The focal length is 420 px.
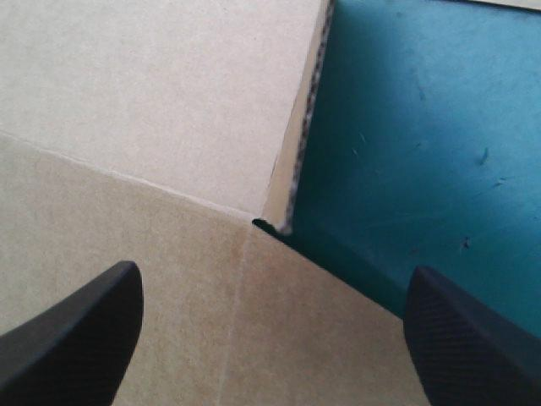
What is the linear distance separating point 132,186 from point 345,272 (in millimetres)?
112

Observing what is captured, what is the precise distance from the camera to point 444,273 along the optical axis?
16.3 centimetres

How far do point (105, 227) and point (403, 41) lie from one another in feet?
0.55

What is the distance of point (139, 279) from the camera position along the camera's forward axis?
0.12 m

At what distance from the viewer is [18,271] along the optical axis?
245mm

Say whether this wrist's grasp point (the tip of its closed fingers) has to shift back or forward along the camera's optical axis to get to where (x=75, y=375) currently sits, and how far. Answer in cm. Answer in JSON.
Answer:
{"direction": "back", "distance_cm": 3.7}

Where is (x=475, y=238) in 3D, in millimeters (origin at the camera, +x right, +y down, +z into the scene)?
(77, 21, 158)

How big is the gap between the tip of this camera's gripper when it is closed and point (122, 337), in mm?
42

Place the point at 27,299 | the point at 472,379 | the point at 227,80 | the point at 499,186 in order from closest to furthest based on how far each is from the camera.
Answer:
the point at 472,379, the point at 499,186, the point at 227,80, the point at 27,299

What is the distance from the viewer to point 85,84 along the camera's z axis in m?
0.22

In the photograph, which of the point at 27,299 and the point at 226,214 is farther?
the point at 27,299

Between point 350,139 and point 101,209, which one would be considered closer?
point 350,139

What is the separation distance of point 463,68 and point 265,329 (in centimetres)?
13.7

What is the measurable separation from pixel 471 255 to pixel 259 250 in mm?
87

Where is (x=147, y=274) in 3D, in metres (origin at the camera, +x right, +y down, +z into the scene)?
(-0.062, 0.046, 0.212)

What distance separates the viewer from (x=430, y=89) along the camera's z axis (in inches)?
6.22

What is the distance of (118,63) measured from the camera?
0.21m

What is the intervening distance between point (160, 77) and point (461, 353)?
168mm

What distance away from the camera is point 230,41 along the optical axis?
0.18 metres

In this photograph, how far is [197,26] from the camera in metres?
0.19

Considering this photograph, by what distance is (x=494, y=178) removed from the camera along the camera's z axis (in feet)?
0.50

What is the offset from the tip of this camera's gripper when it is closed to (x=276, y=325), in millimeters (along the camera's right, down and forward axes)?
(2, 33, 69)

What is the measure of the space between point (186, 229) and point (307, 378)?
0.09 m

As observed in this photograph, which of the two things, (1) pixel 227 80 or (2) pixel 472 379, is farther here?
(1) pixel 227 80

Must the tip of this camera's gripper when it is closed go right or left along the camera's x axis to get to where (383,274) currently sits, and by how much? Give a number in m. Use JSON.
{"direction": "right", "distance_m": 0.045}

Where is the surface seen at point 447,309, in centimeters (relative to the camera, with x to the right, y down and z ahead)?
(4.1, 2.9, 9.7)

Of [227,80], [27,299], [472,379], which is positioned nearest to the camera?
[472,379]
